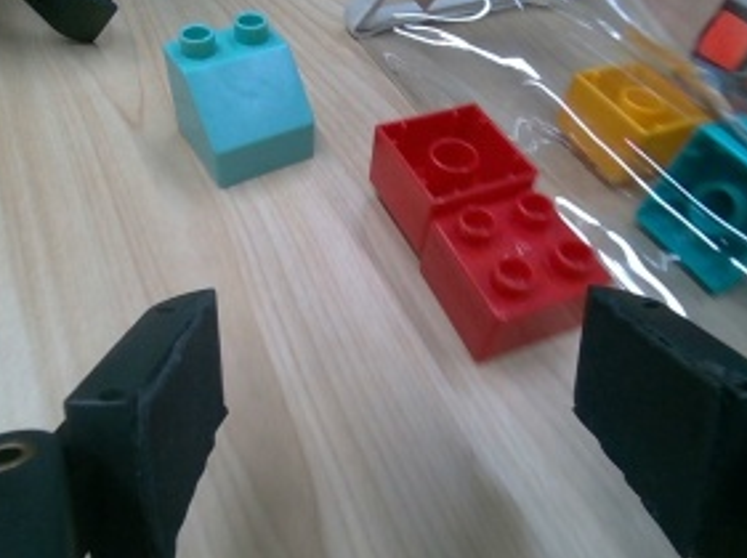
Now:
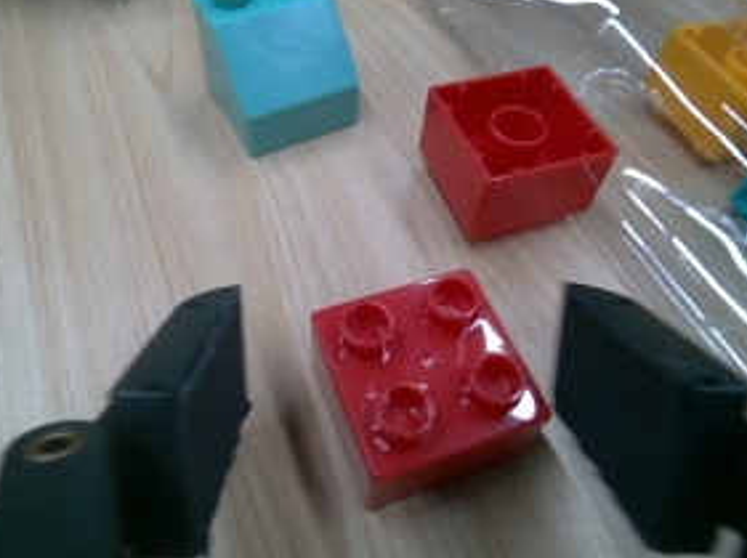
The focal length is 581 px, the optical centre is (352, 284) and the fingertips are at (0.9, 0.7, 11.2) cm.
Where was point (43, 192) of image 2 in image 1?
[29, 224]
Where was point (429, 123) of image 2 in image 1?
[377, 155]
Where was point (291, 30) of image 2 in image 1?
[253, 76]
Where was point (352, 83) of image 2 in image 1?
[308, 121]
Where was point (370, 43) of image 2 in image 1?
[323, 86]
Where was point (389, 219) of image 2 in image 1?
[346, 238]
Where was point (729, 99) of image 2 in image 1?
[626, 131]
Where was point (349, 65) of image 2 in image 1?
[306, 105]
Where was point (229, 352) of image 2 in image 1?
[200, 357]
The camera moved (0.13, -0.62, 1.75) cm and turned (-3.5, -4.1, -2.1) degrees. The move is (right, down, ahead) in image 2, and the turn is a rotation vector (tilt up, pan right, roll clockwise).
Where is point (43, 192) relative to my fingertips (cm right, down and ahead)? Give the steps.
Match in image 1: (29, 224)
Lens distortion: small
With the camera's turn undone = (29, 224) rotated by (3.5, 4.1, 2.1) degrees = (82, 180)
Shift in x = 82 - 43 = 39 px
Pixels from centre = 82 - 352 = -270 px
Depth = (focal length * move right - pixels from centre * move ahead) / shift = (581 * 0.13 - (-270) * 1.75) / 39 = (75.53 - (-472.5)) / 39 = 548.03 / 39 = 14.1 cm
Right of the camera = (x - centre x) * depth / focal length = (43 - 352) * 14.1 / 581 = -7.5 cm
Down from the camera = (y - centre y) * depth / focal length = (192 - 284) * 14.1 / 581 = -2.2 cm
From the fingertips = (right, down, depth) - fingertips = (-7.5, -2.2, 14.1) - (0.9, 0.7, 11.2) = (-8.4, -2.9, 2.9) cm
If I closed now, would that point be between the fingertips? no
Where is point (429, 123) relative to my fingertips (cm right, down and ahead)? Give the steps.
Match in image 1: (377, 155)
Lens distortion: small
With the camera's turn undone = (377, 155) rotated by (3.5, 4.1, 2.1) degrees = (425, 118)
Shift in y = 118 - 123 = -5 px, too small to triangulate
Estimated depth ~ 13.5 cm
Right of the camera = (x - centre x) * depth / focal length = (429 - 352) * 13.5 / 581 = 1.8 cm
Down from the camera = (y - centre y) * depth / focal length = (123 - 284) * 13.5 / 581 = -3.7 cm
From the fingertips = (right, down, depth) - fingertips = (1.8, -3.7, 13.5) - (0.9, 0.7, 11.2) = (0.9, -4.4, 2.3) cm
If I closed now, would that point be between the fingertips? no
